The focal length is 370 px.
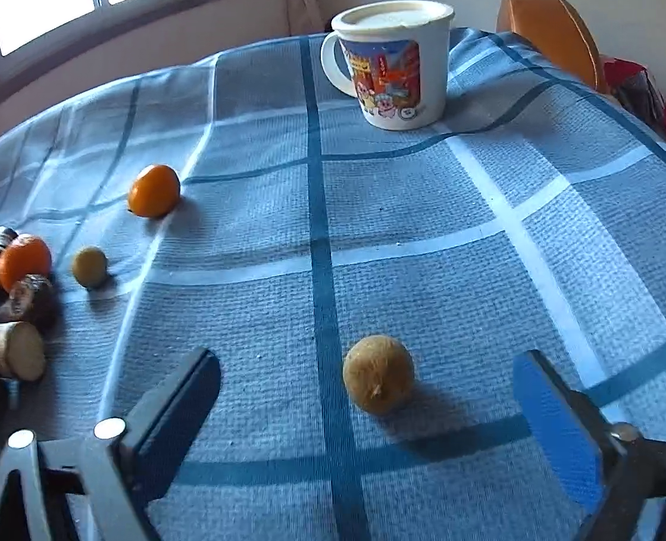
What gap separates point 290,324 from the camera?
6.52 inches

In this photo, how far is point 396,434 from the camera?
12.5 centimetres

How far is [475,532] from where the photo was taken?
9.3 cm

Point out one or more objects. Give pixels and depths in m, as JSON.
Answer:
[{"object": "lidded cartoon mug", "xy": [391, 66], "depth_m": 0.236}, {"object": "tan round fruit", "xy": [378, 374], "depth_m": 0.122}]

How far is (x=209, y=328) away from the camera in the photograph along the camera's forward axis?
170 millimetres

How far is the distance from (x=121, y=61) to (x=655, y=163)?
165.8 centimetres

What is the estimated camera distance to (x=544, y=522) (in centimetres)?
8.8

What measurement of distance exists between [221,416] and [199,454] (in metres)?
0.019

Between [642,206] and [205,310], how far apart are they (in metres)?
0.222

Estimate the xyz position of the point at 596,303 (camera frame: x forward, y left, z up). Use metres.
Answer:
(0.126, -0.111, -0.016)

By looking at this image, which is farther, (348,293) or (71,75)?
(71,75)

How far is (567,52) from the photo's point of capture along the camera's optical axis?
0.752 m

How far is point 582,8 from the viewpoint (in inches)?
52.32

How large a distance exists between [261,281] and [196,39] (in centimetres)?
178.9

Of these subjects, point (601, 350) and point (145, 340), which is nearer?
point (601, 350)

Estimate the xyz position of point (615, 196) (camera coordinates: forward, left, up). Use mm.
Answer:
(136, -136, 34)

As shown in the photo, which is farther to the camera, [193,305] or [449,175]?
[449,175]

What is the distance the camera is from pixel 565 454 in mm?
68
